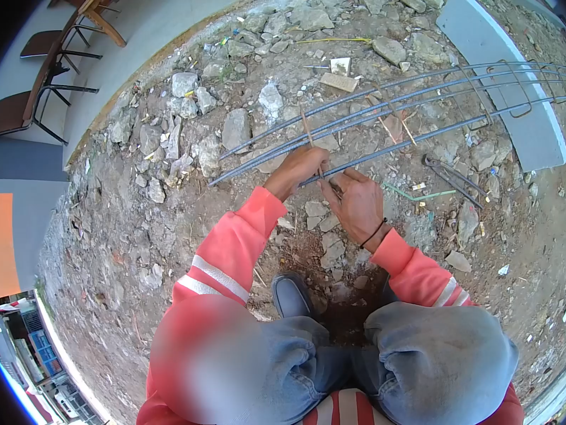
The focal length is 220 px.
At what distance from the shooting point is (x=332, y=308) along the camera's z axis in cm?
54.6

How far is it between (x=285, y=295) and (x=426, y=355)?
0.442 metres

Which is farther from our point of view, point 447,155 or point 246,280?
point 447,155

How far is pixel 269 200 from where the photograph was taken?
0.326 metres

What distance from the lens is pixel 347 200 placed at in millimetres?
324

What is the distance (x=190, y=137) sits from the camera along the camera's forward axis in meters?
0.667

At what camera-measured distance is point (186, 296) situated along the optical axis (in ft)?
0.852

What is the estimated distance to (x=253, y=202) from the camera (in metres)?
0.324

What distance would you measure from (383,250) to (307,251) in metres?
0.258

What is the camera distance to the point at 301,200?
1.797ft

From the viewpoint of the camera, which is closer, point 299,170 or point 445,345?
point 445,345

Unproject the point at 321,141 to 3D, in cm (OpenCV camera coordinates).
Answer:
(9.7, -18.1, 53.1)

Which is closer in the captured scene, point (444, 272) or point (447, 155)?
point (444, 272)

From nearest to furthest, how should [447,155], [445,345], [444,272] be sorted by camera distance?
1. [445,345]
2. [444,272]
3. [447,155]

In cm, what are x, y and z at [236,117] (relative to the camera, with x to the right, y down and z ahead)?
(-13.7, -27.0, 56.8)

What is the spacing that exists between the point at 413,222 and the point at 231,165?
524 millimetres

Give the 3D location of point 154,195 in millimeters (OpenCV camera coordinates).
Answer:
(-483, -64, 712)

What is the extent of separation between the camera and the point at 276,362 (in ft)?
0.508

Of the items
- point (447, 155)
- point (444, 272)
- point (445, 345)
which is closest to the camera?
point (445, 345)

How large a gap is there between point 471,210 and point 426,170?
0.608ft

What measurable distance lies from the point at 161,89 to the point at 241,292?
0.897m

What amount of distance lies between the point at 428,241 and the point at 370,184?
1.040ft

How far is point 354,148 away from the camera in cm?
51.3
